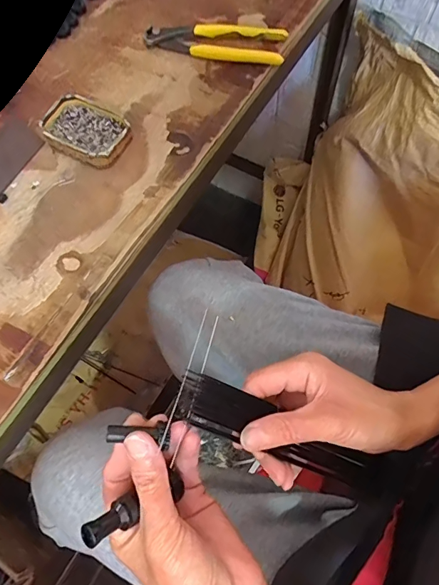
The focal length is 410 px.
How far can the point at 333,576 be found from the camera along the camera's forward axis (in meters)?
0.35

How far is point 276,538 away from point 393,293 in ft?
2.08

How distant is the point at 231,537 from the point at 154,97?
16.96 inches

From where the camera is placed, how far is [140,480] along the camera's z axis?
241 millimetres

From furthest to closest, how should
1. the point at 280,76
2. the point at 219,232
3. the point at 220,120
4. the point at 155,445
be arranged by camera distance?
the point at 219,232 → the point at 280,76 → the point at 220,120 → the point at 155,445

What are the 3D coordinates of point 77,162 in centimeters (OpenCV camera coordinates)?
(-14.8, -13.6, 43.0)

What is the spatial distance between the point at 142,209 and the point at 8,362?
184 millimetres

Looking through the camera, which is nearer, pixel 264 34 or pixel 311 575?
pixel 311 575

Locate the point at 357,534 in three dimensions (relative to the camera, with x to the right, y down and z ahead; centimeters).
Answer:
(12.2, 21.4, 36.4)

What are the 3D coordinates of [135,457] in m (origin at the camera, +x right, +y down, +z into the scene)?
(-0.049, 0.098, 0.243)

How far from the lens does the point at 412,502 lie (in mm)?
356

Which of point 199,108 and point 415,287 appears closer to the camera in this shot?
point 199,108

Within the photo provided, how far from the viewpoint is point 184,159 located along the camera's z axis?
0.42 metres

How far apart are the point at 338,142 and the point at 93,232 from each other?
0.53 metres

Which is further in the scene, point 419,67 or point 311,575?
point 419,67

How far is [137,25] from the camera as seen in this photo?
1.657 feet

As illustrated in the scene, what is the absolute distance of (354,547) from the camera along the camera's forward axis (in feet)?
1.17

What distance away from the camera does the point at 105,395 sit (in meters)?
1.05

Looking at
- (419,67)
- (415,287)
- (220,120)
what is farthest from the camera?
(415,287)

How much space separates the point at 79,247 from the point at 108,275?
4.2cm

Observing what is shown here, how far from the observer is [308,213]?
875 millimetres

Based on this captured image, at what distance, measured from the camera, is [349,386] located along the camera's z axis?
0.29m

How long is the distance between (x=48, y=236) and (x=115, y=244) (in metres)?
0.07
